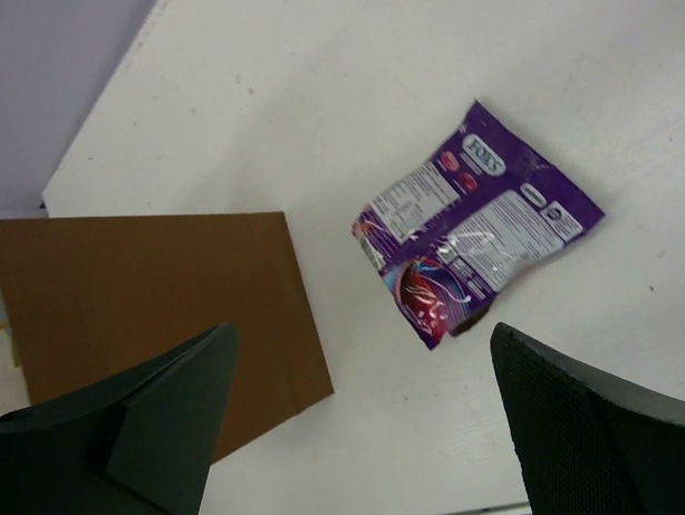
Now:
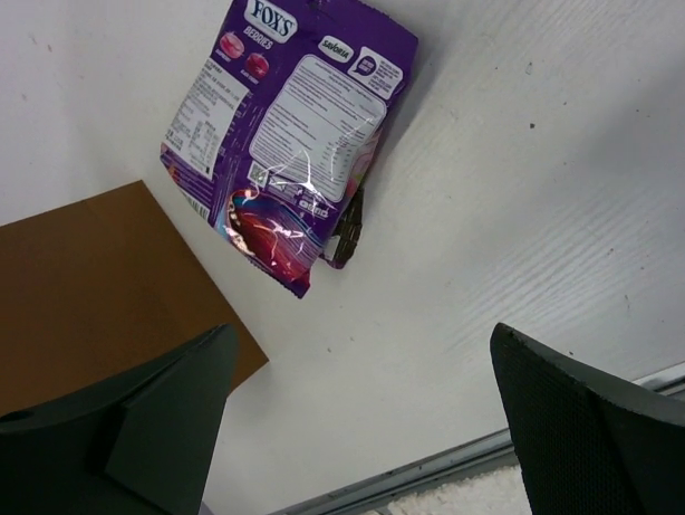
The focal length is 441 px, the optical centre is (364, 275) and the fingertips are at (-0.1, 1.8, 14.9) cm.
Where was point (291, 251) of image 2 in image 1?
[444, 314]
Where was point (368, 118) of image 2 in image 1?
[548, 246]
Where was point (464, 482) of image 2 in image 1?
out of view
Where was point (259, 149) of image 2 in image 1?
[456, 237]
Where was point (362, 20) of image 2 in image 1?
[559, 185]
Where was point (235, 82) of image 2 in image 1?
[449, 186]
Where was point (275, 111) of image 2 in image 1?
[478, 217]
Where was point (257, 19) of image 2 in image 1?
[471, 151]
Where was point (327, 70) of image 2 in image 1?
[525, 206]
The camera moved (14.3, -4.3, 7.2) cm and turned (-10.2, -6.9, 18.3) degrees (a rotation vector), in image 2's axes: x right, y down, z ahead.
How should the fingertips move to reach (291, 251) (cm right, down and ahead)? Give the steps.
Same point in image 1: (444, 314)
Lens distortion: small
With the camera's turn undone = (444, 314) rotated by (10.2, 6.9, -18.3) degrees = (496, 200)
Shift in x = 496 - 291 = 205 px
Pixels from centre = 496 - 364 = 132 px
Depth = (focal length × move right - pixels from centre × move ahead) / shift = (441 × 14.3 - 132 × 7.2) / 205 = (6306.3 - 950.4) / 205 = 5355.9 / 205 = 26.1 cm
Right of the camera = (x - centre x) × depth / focal length = (291 - 364) × 26.1 / 441 = -4.3 cm
Down from the camera = (y - centre y) × depth / focal length = (251 - 275) × 26.1 / 441 = -1.4 cm
Offset = (right, down, depth) - fingertips = (-4.3, -1.4, 26.1) - (-0.1, 1.8, 14.9) = (-4.2, -3.2, 11.2) cm
Between the fingers? no
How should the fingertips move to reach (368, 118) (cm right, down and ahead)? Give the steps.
Same point in image 1: (548, 246)
Lens distortion: small
With the camera's turn undone = (548, 246) rotated by (10.2, 6.9, -18.3) degrees = (589, 90)
Shift in x = 589 - 368 = 221 px
Pixels from centre = 589 - 364 = 225 px
Depth = (focal length × move right - pixels from centre × move ahead) / shift = (441 × 14.3 - 225 × 7.2) / 221 = (6306.3 - 1620) / 221 = 4686.3 / 221 = 21.2 cm
Right of the camera = (x - centre x) × depth / focal length = (368 - 364) × 21.2 / 441 = 0.2 cm
Down from the camera = (y - centre y) × depth / focal length = (118 - 275) × 21.2 / 441 = -7.5 cm
Offset = (right, down, depth) - fingertips = (0.2, -7.5, 21.2) - (-0.1, 1.8, 14.9) = (0.3, -9.3, 6.3) cm
Between the fingers? no
